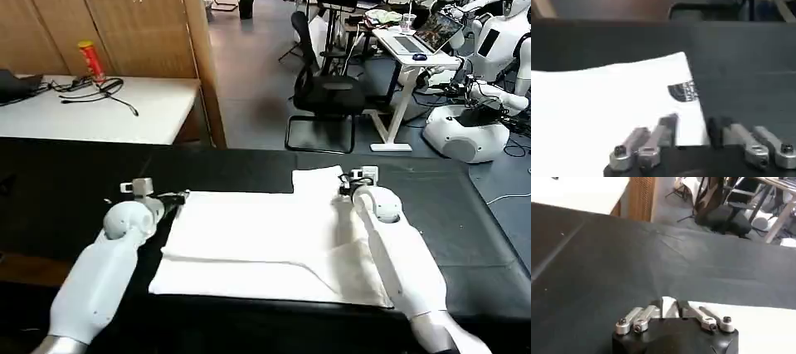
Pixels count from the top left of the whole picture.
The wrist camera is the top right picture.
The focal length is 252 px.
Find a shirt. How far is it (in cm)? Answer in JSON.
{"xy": [582, 120], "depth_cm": 21.9}
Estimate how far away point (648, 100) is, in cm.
23.3
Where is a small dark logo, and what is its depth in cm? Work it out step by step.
Position in the image: (681, 92)
Opposite edges: (671, 95), (695, 90)
Span in the image = sqrt((695 - 671)**2 + (95 - 90)**2) = 25 px
Actual span ~ 2.4 cm
Distance from the camera = focal length * actual span / span in the image = 252 * 2.4 / 25 = 24.2 cm
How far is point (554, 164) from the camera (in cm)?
19.0
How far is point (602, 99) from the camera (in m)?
0.23
